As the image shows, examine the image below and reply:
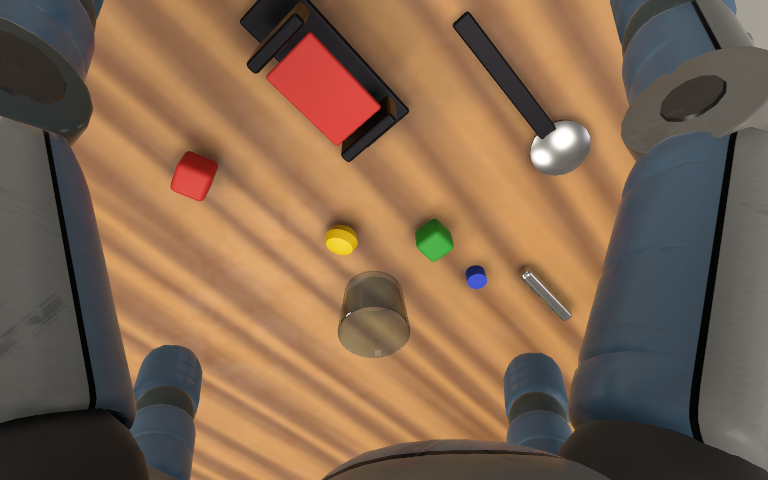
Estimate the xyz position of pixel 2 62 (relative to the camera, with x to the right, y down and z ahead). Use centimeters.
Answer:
(-4.9, -2.3, 6.7)

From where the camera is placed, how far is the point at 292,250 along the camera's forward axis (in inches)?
20.39

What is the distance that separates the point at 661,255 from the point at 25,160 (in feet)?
0.24

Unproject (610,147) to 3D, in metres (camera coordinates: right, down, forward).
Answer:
(0.201, -0.082, 0.463)

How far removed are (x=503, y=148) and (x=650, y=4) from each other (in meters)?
0.37

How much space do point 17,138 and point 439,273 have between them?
1.609ft

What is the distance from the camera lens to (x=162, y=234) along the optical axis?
1.650 ft

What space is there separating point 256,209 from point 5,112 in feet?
1.42

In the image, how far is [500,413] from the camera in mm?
675

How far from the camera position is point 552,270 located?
54.1 centimetres

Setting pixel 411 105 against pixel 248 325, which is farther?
pixel 248 325

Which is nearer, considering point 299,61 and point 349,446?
point 299,61

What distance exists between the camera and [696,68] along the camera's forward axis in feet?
0.25

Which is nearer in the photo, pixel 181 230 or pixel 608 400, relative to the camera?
pixel 608 400

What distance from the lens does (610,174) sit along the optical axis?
0.48 meters

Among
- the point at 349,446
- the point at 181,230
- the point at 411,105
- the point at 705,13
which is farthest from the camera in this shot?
the point at 349,446

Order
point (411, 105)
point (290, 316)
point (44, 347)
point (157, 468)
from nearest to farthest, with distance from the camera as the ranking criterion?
1. point (44, 347)
2. point (157, 468)
3. point (411, 105)
4. point (290, 316)

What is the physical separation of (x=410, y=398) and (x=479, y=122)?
0.37 m

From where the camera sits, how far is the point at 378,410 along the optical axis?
0.67 m

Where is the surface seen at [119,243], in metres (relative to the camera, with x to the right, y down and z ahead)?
(-0.257, 0.003, 0.508)

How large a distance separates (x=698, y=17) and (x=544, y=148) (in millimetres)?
375

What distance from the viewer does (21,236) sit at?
0.181ft

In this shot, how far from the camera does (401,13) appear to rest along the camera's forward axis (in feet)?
1.29
